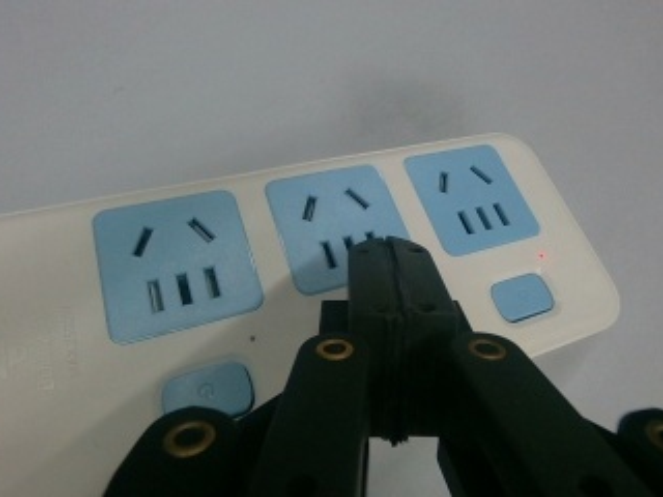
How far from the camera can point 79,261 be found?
0.340ft

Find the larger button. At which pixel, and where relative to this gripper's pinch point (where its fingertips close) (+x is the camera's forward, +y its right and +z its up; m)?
(206, 390), offset (-0.017, -0.039, -0.023)

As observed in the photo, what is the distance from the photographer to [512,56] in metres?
0.217

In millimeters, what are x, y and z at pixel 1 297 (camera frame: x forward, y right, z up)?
(98, -71, -10)

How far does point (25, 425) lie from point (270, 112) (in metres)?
0.127

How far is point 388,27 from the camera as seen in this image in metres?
0.210

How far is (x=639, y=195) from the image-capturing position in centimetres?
19.1

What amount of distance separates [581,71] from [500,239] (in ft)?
0.493

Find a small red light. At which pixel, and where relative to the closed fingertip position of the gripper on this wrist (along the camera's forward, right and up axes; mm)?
[539, 253], offset (15, 48, 6)

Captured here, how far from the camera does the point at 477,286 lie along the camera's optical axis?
0.392ft

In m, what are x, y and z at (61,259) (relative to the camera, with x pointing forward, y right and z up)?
(0.103, -0.061, -0.003)

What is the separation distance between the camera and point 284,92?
180mm

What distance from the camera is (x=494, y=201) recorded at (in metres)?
0.134

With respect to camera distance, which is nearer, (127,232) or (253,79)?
(127,232)

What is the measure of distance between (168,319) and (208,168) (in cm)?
7.2

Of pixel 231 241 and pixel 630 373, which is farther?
pixel 630 373

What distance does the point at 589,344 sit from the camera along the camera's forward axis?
6.03 inches

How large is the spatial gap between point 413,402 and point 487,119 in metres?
0.152

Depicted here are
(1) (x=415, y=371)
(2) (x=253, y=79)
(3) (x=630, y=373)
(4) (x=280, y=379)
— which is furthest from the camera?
(2) (x=253, y=79)
